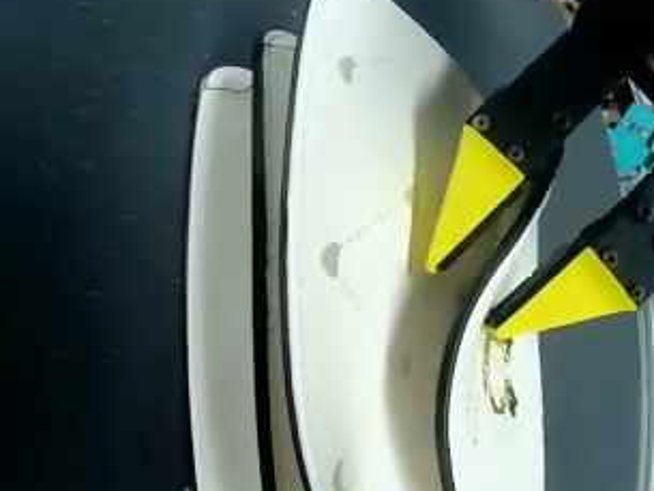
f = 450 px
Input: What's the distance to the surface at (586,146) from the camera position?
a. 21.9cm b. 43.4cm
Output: b
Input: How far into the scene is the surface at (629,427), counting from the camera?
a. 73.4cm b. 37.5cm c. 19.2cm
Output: b
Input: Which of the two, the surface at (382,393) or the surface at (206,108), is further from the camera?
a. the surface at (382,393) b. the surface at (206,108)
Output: b
